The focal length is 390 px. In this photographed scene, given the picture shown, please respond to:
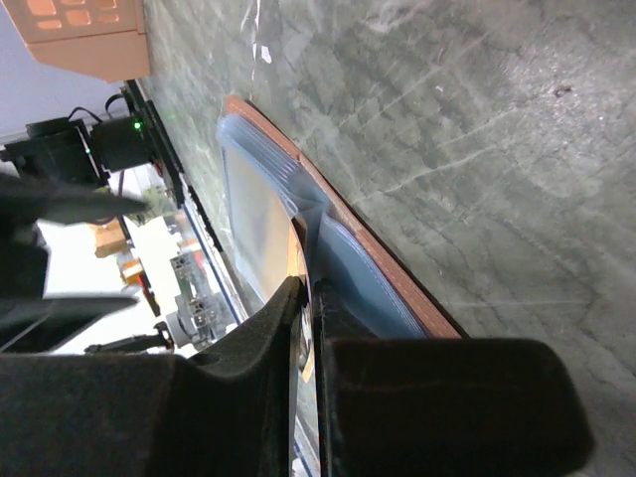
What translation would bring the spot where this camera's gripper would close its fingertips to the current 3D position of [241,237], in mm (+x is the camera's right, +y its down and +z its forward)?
(-42, -16, 63)

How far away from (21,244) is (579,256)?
24.7cm

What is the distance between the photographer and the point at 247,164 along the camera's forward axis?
16.6 centimetres

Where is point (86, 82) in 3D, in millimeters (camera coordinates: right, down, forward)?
(-438, -280, 710)

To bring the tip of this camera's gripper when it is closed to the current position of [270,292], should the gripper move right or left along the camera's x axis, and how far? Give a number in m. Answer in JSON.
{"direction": "left", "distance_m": 0.025}

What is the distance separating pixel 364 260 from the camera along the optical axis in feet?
0.407

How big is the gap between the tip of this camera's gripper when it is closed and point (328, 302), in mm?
37

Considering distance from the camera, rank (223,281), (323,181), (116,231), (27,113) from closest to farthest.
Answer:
(323,181), (223,281), (27,113), (116,231)

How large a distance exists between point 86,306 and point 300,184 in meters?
0.106

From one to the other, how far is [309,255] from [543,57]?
9.9 cm

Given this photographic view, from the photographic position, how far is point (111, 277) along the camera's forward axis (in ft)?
9.293

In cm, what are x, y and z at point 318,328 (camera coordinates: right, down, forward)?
(-0.2, 2.3, 9.6)

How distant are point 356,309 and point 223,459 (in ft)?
0.306

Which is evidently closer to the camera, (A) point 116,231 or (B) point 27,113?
(B) point 27,113

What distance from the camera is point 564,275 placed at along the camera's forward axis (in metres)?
0.072

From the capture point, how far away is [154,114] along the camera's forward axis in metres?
0.471

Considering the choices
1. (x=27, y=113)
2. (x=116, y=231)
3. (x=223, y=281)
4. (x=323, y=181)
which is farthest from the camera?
(x=116, y=231)

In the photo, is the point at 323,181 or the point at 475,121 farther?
the point at 323,181

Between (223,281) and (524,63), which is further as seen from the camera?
(223,281)

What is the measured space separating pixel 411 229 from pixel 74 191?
15.3cm

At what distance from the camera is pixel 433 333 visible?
109 mm

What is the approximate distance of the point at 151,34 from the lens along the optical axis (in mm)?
314

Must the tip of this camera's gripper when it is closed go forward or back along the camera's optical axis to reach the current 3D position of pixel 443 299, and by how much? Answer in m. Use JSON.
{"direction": "back", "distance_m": 0.043}

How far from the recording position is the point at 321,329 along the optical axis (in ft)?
0.307

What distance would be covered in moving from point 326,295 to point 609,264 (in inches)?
2.90

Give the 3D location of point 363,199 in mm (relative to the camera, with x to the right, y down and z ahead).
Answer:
(12, -12, 124)

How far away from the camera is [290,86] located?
5.49 inches
